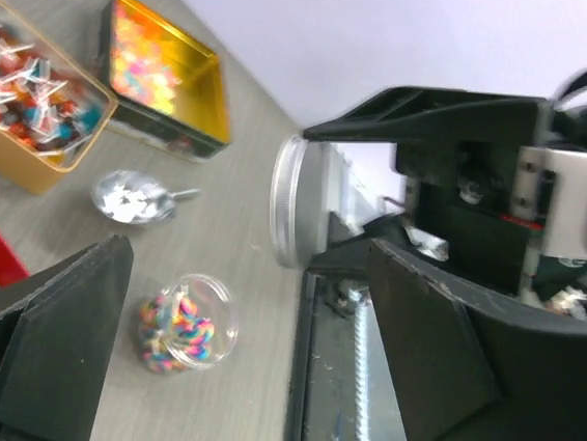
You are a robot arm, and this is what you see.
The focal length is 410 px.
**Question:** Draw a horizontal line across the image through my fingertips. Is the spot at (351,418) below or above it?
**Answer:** In the image, the spot at (351,418) is below the fingertips.

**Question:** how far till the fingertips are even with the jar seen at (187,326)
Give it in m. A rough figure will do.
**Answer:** About 0.06 m along the axis.

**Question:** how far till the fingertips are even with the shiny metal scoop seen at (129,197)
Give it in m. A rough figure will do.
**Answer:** About 0.17 m along the axis.

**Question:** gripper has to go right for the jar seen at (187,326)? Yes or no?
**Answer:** No

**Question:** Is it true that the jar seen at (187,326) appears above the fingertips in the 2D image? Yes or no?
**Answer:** No.

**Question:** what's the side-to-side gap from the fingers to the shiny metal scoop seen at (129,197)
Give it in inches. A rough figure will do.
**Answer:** 5 in left, approximately.

